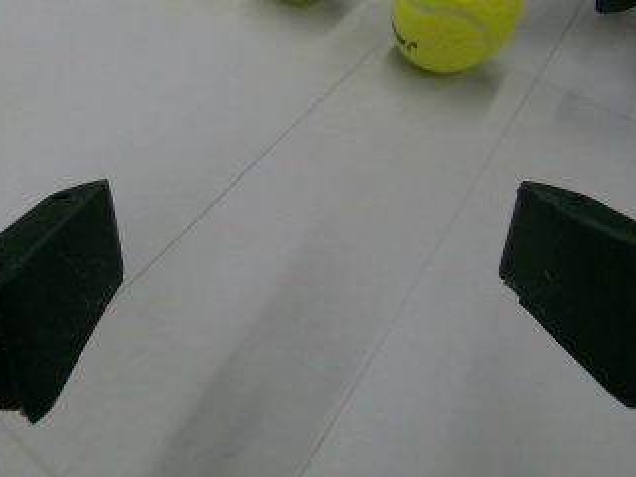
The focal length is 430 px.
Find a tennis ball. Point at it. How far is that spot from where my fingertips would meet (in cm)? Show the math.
Where the fingertips would meet: pixel (303, 219), depth ~ 10.8 cm
Tennis ball: pixel (452, 32), depth ~ 21.6 cm
Forward = object depth - fingertip depth = 21.6 - 10.8 = 10.8 cm
Right of the fingertips ~ 8.0 cm
Down from the fingertips ~ -9.9 cm
Straight-line distance = sqrt(forward**2 + right**2 + down**2) = sqrt(10.8**2 + 8.0**2 + (-9.9)**2) = 16.7 cm
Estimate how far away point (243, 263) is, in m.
0.175
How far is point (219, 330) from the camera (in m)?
0.159
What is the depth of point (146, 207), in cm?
18.6
